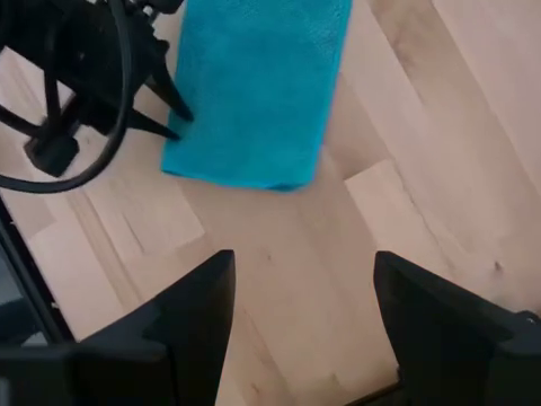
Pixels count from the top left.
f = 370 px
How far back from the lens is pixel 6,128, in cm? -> The distance between the lens and pixel 6,128 is 39.6 cm.
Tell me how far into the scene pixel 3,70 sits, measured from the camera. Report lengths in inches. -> Pixel 3,70 has a depth from the camera of 15.4 in.
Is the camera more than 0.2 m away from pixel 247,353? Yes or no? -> Yes.
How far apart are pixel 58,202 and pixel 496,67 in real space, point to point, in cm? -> From pixel 58,202 to pixel 496,67 it is 44.2 cm.
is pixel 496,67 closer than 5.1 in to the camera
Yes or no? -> No.
